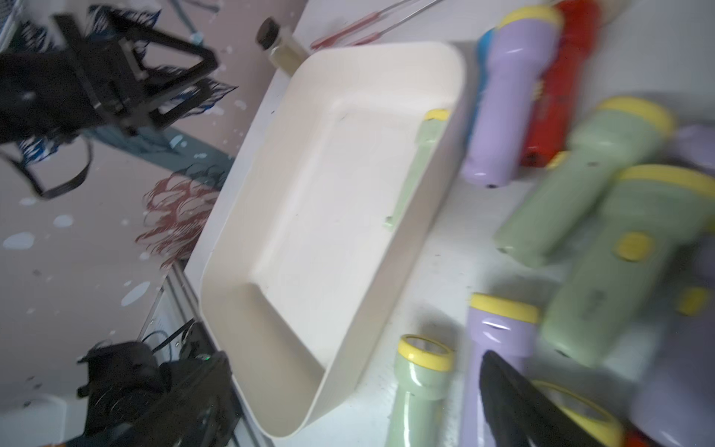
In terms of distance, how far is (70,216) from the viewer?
0.465 m

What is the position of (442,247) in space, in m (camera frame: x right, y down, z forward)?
(0.087, 0.024, 0.250)

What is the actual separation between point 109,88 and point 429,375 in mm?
323

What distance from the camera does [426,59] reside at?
0.806 ft

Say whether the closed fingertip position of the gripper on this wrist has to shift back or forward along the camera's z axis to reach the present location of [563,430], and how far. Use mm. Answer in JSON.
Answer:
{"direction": "back", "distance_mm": 34}

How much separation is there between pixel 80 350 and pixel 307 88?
71.8 centimetres

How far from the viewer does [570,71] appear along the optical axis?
19.6 cm

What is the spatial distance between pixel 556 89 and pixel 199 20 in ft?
2.021

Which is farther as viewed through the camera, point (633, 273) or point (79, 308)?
point (79, 308)

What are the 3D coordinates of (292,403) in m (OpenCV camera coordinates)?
(-0.064, 0.171, 0.252)

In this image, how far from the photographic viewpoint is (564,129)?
0.193 m

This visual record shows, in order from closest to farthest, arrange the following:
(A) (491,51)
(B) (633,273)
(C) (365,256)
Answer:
(B) (633,273) < (A) (491,51) < (C) (365,256)

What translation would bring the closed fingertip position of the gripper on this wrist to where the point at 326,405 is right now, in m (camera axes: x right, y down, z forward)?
(-0.026, 0.100, 0.124)

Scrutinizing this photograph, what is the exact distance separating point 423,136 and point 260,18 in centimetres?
54.5

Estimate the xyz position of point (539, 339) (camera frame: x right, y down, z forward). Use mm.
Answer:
(141, 84, 191)

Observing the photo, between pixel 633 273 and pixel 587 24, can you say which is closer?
pixel 633 273

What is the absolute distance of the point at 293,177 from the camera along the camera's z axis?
38.6 centimetres

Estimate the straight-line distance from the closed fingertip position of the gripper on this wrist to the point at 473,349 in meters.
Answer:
0.131

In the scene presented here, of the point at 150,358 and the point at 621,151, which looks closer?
the point at 621,151

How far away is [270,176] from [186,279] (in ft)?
1.177

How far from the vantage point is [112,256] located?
52.9cm

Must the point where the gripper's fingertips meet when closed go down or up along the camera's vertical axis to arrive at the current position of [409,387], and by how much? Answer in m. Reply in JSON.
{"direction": "down", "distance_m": 0.071}

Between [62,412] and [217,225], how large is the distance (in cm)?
32.4

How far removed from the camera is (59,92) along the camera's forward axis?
0.632 feet

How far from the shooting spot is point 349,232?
318 mm

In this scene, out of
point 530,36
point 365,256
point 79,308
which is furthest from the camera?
point 79,308

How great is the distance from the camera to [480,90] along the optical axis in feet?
0.710
